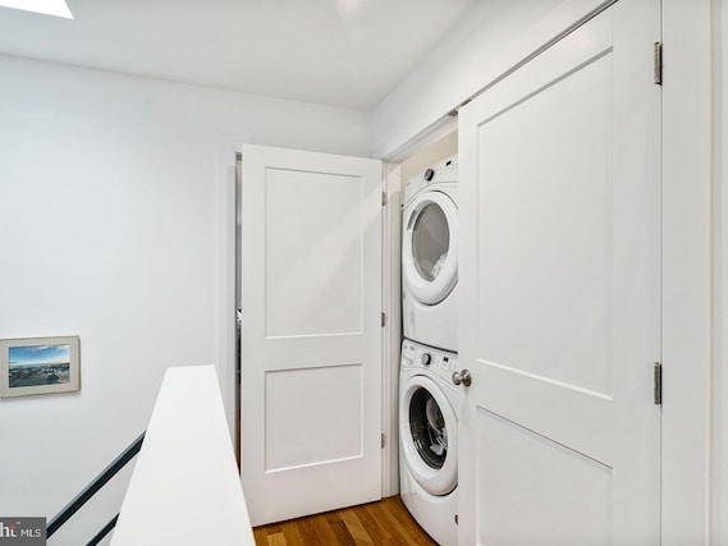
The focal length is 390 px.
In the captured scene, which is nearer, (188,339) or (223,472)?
(223,472)

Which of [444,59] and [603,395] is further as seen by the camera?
[444,59]

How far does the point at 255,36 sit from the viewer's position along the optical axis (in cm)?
173

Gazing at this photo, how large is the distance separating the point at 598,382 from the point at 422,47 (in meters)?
1.60

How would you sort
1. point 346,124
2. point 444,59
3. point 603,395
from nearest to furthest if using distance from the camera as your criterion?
point 603,395 < point 444,59 < point 346,124

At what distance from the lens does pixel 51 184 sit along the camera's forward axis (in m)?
1.95

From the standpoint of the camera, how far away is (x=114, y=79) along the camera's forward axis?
2043mm

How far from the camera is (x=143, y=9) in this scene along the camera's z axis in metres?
1.55

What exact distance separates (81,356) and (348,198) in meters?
1.63

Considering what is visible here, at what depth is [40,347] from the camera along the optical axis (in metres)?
1.93

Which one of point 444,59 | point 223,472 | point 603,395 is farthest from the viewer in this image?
point 444,59

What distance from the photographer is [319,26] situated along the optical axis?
165cm

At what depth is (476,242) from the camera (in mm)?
1508

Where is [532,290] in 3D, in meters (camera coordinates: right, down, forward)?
(0.54, 0.06, 1.24)

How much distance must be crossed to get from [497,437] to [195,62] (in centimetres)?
218

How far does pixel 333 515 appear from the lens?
216 centimetres

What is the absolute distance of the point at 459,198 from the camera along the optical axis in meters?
1.59

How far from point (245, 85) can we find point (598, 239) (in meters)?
1.99

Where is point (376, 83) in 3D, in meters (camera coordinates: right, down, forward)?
(0.07, -1.05, 2.16)

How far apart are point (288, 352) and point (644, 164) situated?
5.81 feet

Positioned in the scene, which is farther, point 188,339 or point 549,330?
point 188,339

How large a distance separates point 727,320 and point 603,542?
0.66 m

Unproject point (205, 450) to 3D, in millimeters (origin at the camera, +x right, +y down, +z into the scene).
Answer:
(-265, 297, 650)
